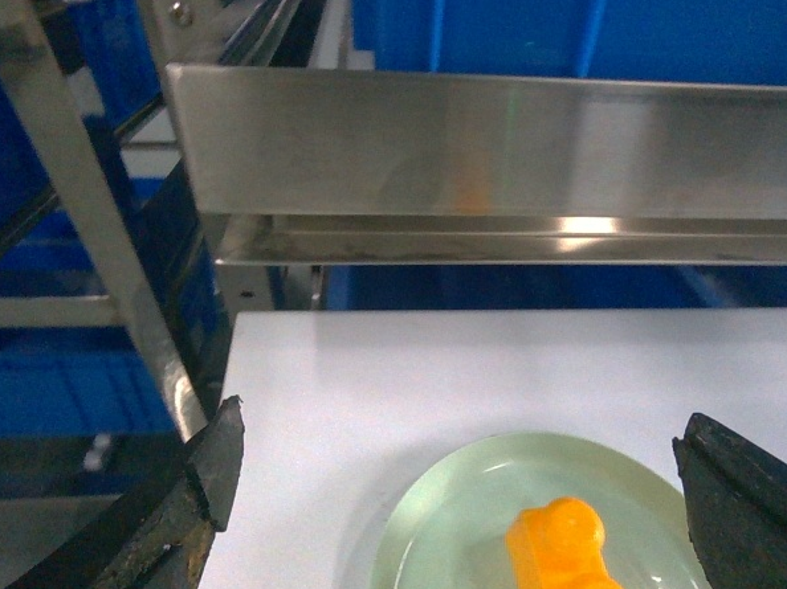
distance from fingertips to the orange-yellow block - 6 inches
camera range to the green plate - 10 inches
